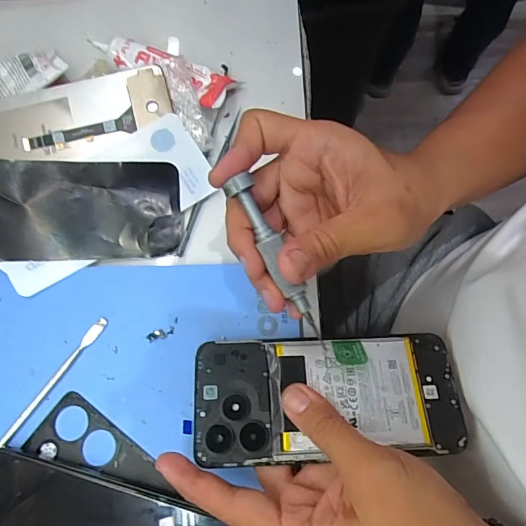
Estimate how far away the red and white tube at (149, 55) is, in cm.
35.9
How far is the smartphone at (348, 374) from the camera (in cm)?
26.5
